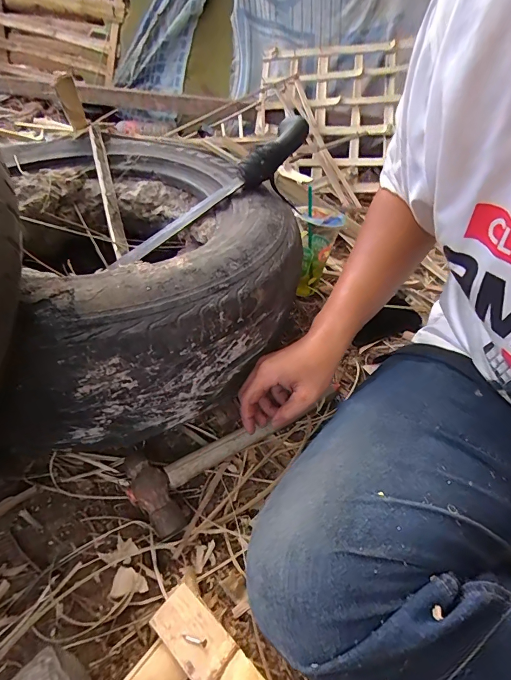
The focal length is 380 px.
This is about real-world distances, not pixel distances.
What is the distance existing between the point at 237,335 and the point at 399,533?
0.23m

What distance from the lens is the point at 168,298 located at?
35.9 centimetres

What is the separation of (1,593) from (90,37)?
2032mm

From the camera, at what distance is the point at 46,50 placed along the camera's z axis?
5.538 ft

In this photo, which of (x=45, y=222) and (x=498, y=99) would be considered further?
(x=45, y=222)

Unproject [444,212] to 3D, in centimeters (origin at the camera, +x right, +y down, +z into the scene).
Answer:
(13.3, -9.0, 26.9)

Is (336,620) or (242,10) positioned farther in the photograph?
(242,10)

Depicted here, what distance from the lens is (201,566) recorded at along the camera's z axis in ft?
1.24

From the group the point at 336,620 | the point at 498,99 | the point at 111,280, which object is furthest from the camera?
the point at 111,280

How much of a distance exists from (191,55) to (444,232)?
169.1 cm

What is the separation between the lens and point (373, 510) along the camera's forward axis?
27.6 centimetres

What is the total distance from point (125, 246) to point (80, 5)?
1.67 meters

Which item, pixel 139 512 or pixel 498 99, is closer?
pixel 498 99

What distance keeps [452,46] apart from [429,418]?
27.6cm

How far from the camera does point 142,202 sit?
0.65 meters

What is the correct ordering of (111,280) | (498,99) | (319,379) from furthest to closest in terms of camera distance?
(319,379)
(111,280)
(498,99)

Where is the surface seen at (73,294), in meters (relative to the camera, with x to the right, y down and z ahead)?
(-0.162, -0.041, 0.339)

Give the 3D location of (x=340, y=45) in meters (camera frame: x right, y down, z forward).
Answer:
(0.303, -1.047, 1.351)

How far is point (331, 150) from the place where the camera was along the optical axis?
1.10 m

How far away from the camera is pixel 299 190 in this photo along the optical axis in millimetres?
975

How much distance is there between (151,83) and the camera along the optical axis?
1.53 m

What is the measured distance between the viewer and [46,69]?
68.57 inches

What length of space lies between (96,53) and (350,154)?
1263 millimetres
